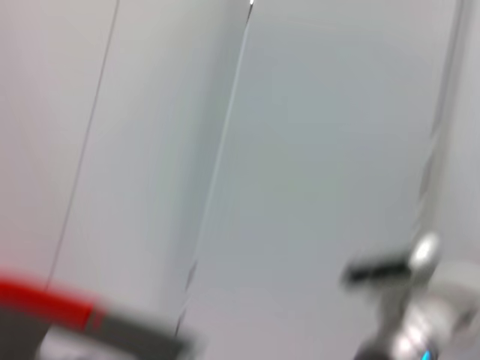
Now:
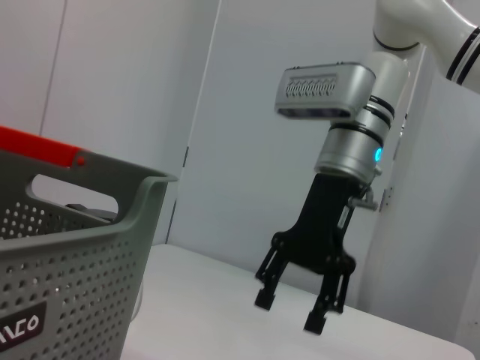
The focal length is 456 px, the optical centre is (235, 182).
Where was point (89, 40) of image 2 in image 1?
[105, 165]
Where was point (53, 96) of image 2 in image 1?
[68, 224]
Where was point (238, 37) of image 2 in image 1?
[245, 148]
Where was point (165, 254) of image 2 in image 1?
out of view
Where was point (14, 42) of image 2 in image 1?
[34, 176]
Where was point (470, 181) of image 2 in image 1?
out of view
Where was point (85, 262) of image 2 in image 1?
out of view
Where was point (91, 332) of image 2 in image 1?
out of view
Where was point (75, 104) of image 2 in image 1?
[89, 229]
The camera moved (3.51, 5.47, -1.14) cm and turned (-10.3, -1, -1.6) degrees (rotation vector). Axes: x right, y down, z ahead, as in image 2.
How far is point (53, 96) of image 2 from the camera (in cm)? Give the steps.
In image 1: (68, 224)
Lens distortion: small
Corrected for the turn = (68, 224) rotated by (10.3, 1, 1.6) degrees = (77, 137)
Disparity in y = 137 − 96 = 41 px
Pixels from centre = 137 − 182 = -45 px
Depth = (focal length × move down − pixels from centre × move ahead) / disparity = (456 × 5.47 − (-45) × (-1.14)) / 41 = (2494.32 − 51.3) / 41 = 2443.02 / 41 = 59.6 cm
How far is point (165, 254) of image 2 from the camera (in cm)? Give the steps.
In image 1: out of view, so can't triangulate
Estimated depth ≈ 88.4 cm
